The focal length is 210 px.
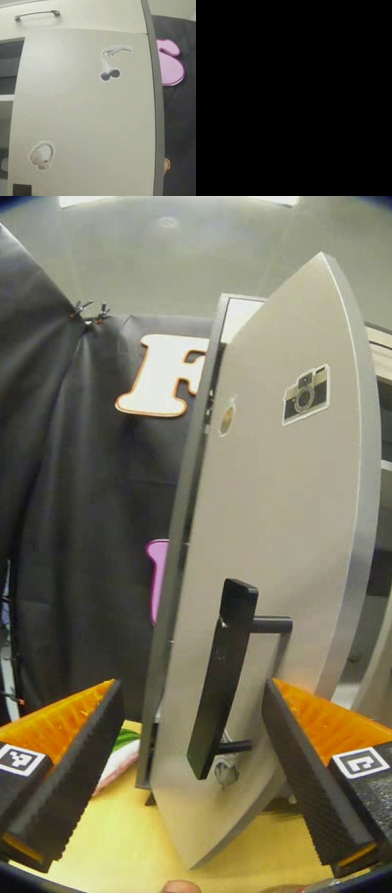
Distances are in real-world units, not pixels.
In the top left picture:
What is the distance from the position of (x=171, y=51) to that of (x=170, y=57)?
0.033m

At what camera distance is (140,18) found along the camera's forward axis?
457 millimetres

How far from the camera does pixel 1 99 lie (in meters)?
0.431

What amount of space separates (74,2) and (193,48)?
581mm

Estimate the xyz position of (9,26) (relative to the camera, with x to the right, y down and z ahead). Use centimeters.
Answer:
(-21.7, -21.7, 46.4)

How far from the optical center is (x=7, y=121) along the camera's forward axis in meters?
0.656

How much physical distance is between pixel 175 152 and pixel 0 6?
82.5 centimetres

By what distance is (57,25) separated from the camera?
45.6 centimetres

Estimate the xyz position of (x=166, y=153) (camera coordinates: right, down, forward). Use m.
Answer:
(0.265, 0.232, 0.726)

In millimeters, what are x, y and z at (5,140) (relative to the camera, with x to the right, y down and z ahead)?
(-318, 158, 637)

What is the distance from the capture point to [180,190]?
2.249 ft

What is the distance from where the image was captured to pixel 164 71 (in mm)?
797

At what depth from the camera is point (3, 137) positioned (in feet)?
2.100

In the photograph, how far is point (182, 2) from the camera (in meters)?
1.796

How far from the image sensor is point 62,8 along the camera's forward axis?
0.481 meters

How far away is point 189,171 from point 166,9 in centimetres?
192.0

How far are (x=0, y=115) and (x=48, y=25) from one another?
1.148ft
